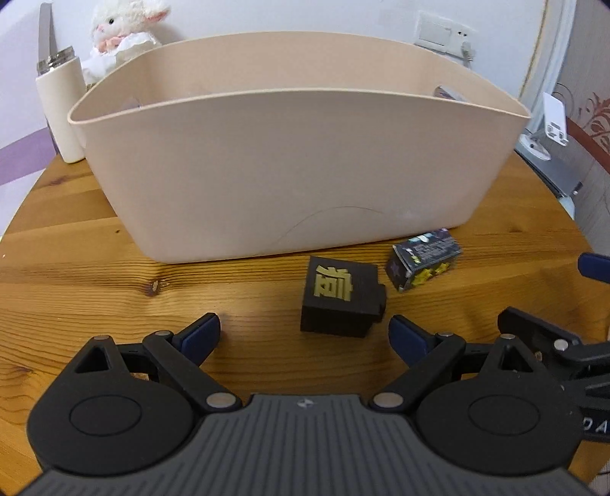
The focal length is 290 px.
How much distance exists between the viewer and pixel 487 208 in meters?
0.248

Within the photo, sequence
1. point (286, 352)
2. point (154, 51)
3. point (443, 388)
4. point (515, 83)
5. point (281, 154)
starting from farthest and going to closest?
point (515, 83), point (154, 51), point (286, 352), point (281, 154), point (443, 388)

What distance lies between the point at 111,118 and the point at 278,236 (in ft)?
0.370

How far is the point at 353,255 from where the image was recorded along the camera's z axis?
0.648ft

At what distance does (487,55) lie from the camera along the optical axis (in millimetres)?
475

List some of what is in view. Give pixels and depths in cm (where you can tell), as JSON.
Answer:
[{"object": "plush lamb", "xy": [126, 27]}, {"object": "beige plastic bin", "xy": [289, 163], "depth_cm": 12.4}, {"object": "white flask", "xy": [61, 111]}, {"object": "gold character", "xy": [344, 286], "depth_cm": 14.6}, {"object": "round wooden table", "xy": [95, 267], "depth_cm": 17.7}]

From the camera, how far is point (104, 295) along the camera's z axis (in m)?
0.162

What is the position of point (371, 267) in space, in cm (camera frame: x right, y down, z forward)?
(3.6, 1.1, 15.3)

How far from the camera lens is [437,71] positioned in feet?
0.749

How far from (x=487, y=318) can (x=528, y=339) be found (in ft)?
0.219

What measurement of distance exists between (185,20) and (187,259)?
50.7 cm

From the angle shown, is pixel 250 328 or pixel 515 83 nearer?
pixel 250 328

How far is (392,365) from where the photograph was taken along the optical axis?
148 millimetres

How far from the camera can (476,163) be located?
14.8cm

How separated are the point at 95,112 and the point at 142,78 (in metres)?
0.099

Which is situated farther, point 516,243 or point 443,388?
point 516,243

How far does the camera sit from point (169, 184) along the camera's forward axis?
0.120 meters

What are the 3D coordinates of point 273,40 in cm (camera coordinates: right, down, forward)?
(-3.3, -20.8, 22.9)
